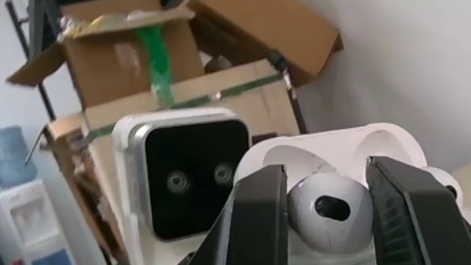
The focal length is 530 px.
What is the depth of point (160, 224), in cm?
18.4
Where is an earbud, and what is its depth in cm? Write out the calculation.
Pixel: (328, 213)
Edge pixels: (330, 173), (330, 253)
Apparent span = 253 - 173 = 80 px
True span ≈ 1.5 cm
Depth = focal length × true span / apparent span = 530 × 1.5 / 80 = 9.9 cm
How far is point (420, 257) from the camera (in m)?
0.067
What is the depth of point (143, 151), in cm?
18.0
